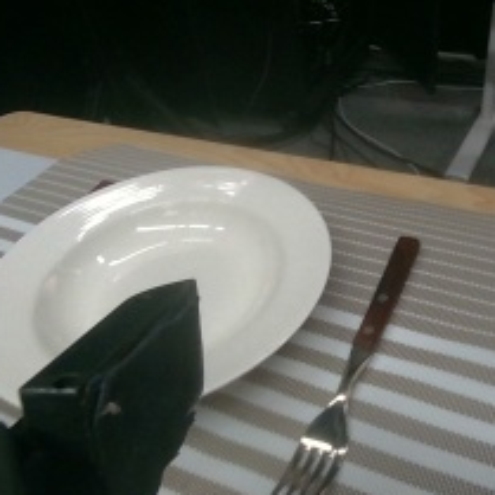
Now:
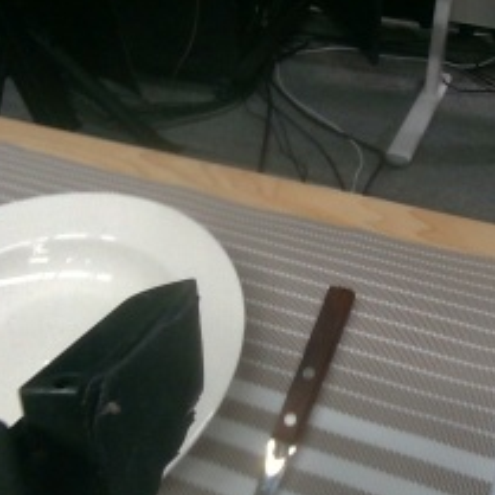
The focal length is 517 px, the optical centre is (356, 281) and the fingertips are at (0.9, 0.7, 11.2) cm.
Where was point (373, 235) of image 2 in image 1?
[434, 205]
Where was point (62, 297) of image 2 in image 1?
[190, 240]
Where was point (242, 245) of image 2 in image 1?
[324, 212]
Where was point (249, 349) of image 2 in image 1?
[332, 284]
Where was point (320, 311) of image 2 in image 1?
[391, 256]
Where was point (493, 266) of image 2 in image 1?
out of view
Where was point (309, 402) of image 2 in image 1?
[383, 321]
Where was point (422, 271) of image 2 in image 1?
[478, 229]
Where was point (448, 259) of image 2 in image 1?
out of view
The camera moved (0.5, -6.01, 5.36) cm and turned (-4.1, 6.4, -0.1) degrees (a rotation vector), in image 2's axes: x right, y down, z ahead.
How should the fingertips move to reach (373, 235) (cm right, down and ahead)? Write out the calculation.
Match in image 1: (434, 205)
Lens distortion: small
Without the rotation = (434, 205) rotated by (4.1, -6.4, 0.1) degrees = (376, 168)
Parallax in y = 168 - 235 = -67 px
Pixels from centre = 168 - 281 = -113 px
Depth = (focal length · move down - pixels from centre · move ahead) / parallax = (517 · (-6.01) - (-113) · 5.36) / (-67) = (-3107.17 - (-605.68)) / (-67) = -2501.49 / (-67) = 37.3 cm
Right of the camera = (x - centre x) · depth / focal length = (373 - 356) · 37.3 / 517 = 1.2 cm
Down from the camera = (y - centre y) · depth / focal length = (235 - 281) · 37.3 / 517 = -3.3 cm
From the fingertips = (right, down, depth) - fingertips = (1.2, -3.3, 37.3) - (0.9, 0.7, 11.2) = (0.3, -4.0, 26.1) cm
Between the fingers? no
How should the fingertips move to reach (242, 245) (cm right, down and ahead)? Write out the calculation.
Match in image 1: (324, 212)
Lens distortion: small
Without the rotation = (324, 212) rotated by (4.1, -6.4, 0.1) degrees = (265, 173)
Parallax in y = 173 - 245 = -72 px
Pixels from centre = 173 - 281 = -108 px
Depth = (focal length · move down - pixels from centre · move ahead) / parallax = (517 · (-6.01) - (-108) · 5.36) / (-72) = (-3107.17 - (-578.88)) / (-72) = -2528.29 / (-72) = 35.1 cm
Right of the camera = (x - centre x) · depth / focal length = (242 - 356) · 35.1 / 517 = -7.7 cm
Down from the camera = (y - centre y) · depth / focal length = (245 - 281) · 35.1 / 517 = -2.4 cm
From the fingertips = (right, down, depth) - fingertips = (-7.7, -2.4, 35.1) - (0.9, 0.7, 11.2) = (-8.6, -3.1, 23.9) cm
Between the fingers? no
